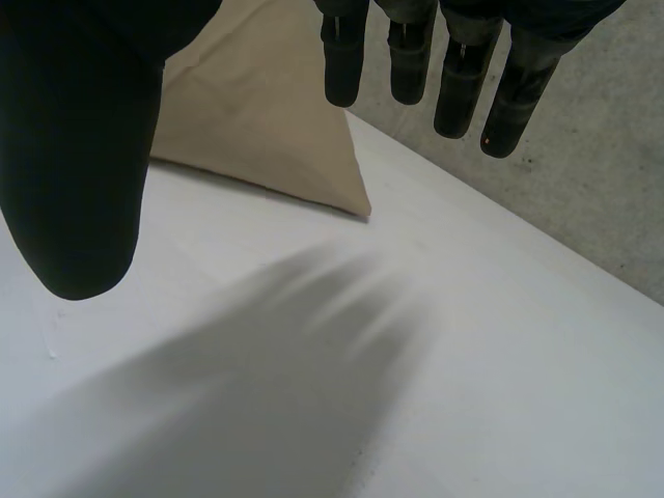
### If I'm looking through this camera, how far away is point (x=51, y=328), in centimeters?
About 14.5 cm.

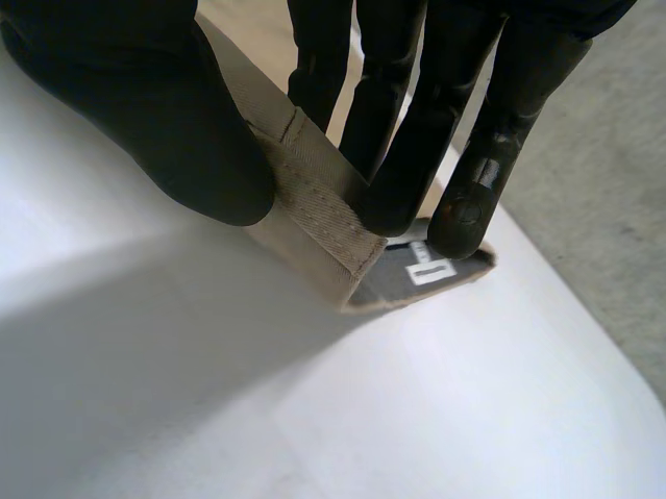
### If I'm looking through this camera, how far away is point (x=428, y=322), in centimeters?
About 30.4 cm.

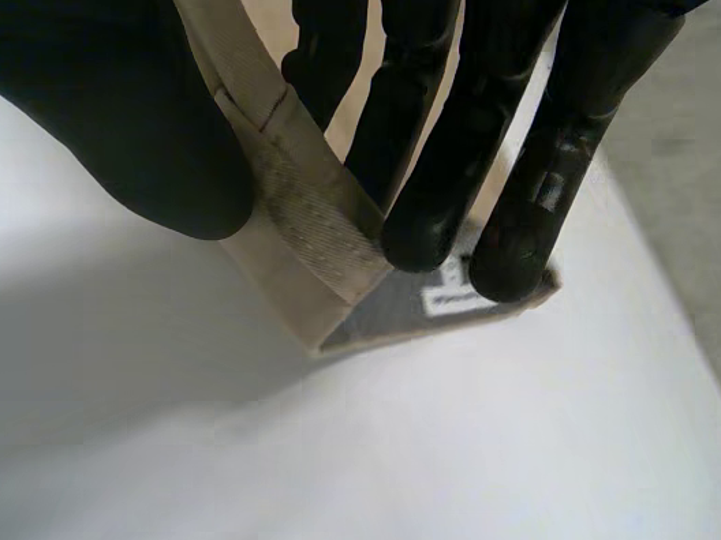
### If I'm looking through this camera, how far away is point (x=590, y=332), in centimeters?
About 45.6 cm.

